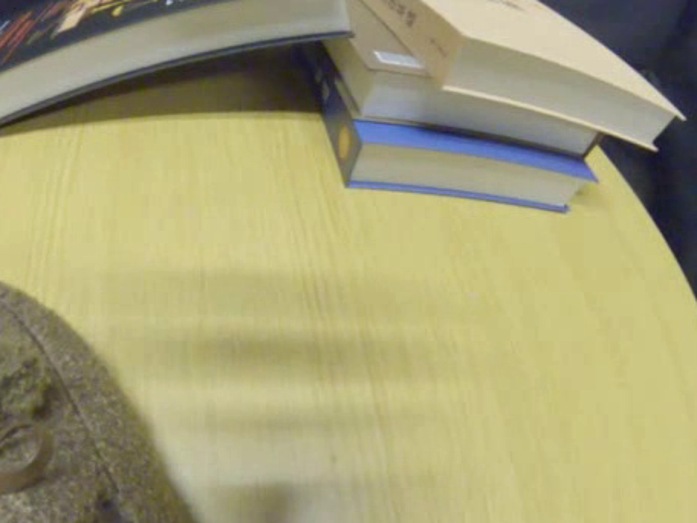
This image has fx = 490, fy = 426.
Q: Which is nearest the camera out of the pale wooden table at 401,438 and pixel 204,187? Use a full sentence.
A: Between the pale wooden table at 401,438 and pixel 204,187, the one closer to the camera is the pale wooden table at 401,438.
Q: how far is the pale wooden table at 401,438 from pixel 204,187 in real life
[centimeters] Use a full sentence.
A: The real-world distance between pixel 204,187 and the pale wooden table at 401,438 is approximately 17.0 centimeters.
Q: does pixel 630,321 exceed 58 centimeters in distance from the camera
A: no
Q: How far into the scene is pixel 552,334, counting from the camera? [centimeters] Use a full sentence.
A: Pixel 552,334 has a depth from the camera of 24.0 centimeters.
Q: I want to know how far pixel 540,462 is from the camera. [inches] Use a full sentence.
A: From the viewpoint of this photo, pixel 540,462 is 7.5 inches away.
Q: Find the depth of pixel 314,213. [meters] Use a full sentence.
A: Pixel 314,213 has a depth from the camera of 0.252 meters.
